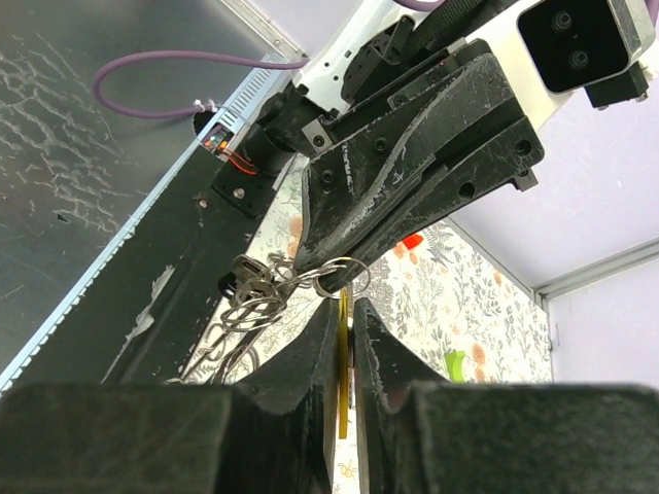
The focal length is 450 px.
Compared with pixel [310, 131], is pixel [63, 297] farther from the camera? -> Yes.
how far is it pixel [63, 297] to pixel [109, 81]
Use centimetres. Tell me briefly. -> About 28.2 centimetres, straight-line.
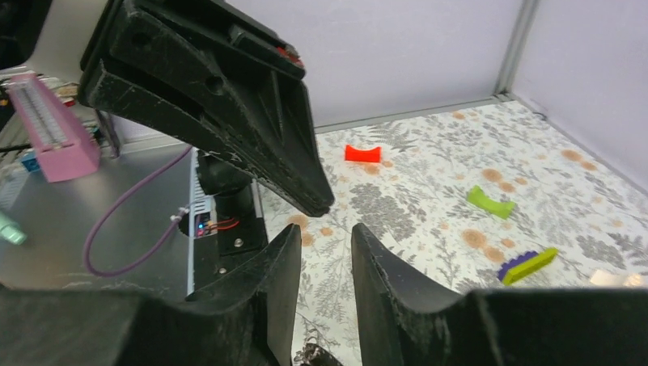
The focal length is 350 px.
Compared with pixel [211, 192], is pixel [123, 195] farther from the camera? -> Yes.
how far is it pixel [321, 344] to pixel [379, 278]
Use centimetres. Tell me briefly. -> About 42.4 centimetres, straight-line.
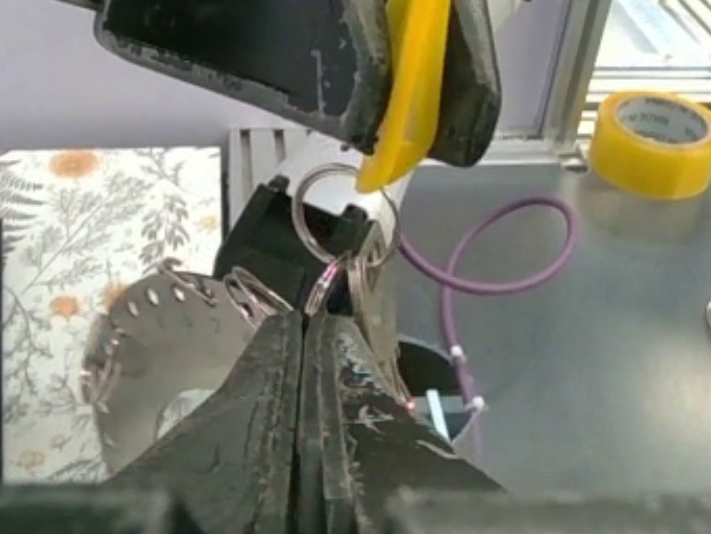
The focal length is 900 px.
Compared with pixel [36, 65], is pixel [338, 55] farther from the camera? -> No.
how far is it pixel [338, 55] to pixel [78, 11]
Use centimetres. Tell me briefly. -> About 64.0 centimetres, straight-line.
